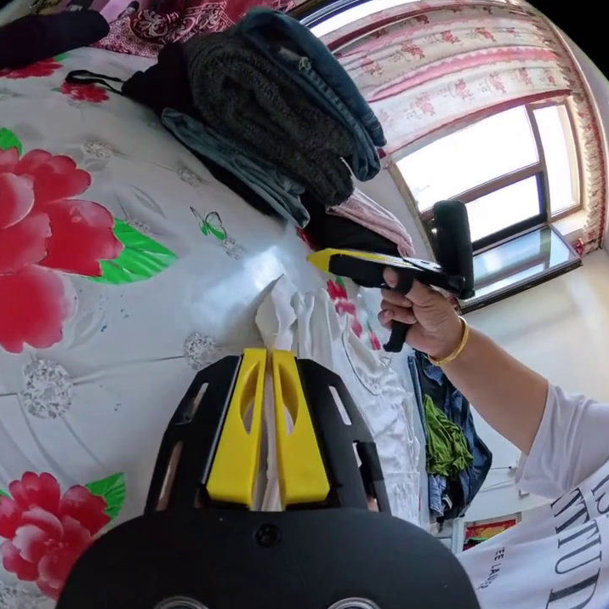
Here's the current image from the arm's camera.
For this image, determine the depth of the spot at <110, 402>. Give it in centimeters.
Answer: 11 cm
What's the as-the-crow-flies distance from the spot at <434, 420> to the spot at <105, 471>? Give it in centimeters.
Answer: 114 cm
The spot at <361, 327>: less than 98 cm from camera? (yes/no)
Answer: yes
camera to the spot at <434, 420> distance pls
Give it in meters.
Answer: 0.89 m
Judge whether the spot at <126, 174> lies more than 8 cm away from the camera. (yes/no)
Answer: yes
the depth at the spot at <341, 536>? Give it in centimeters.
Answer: 4 cm
